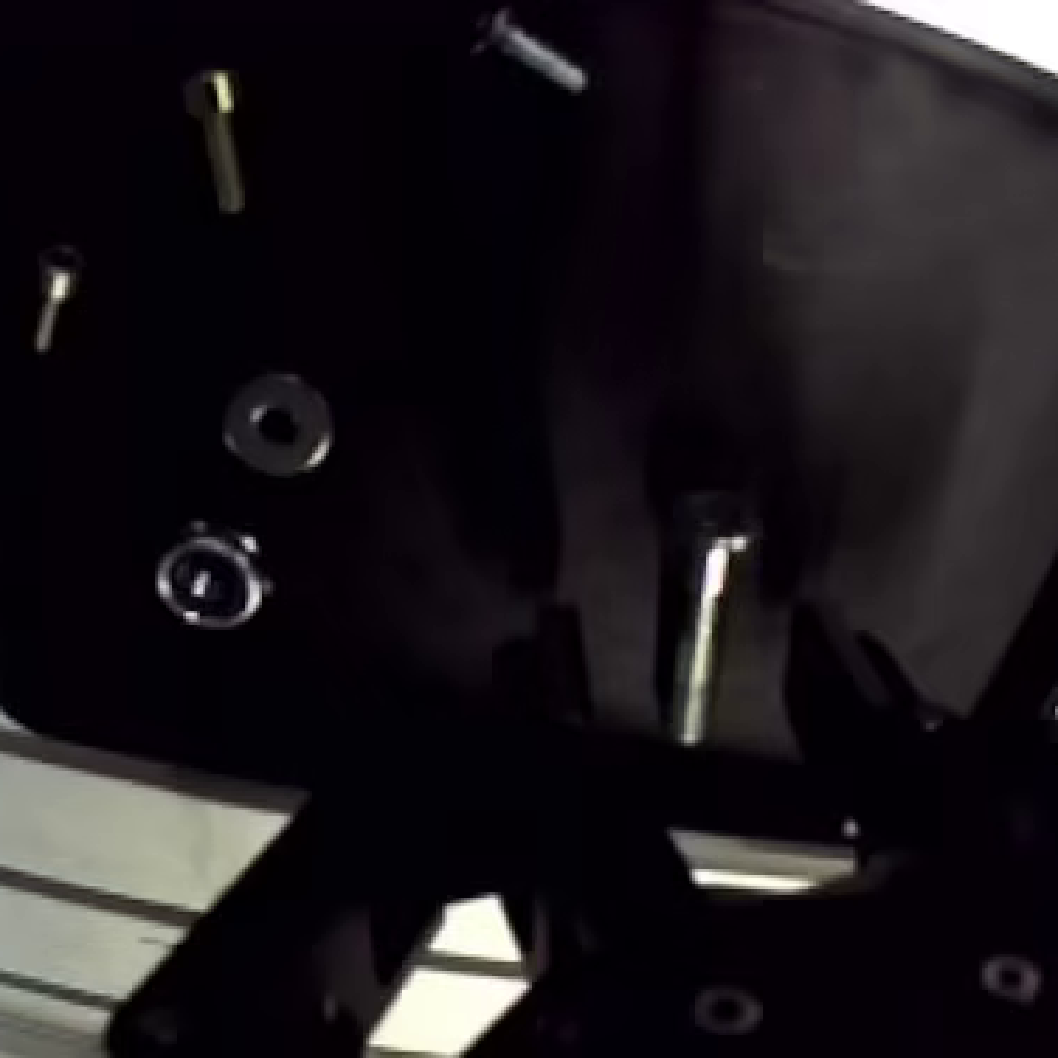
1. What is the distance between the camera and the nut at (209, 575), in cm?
17.8
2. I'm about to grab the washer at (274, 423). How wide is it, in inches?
0.7
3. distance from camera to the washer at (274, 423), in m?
0.168
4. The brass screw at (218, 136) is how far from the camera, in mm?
141
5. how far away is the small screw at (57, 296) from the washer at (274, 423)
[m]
0.040
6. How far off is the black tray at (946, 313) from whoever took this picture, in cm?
15.8
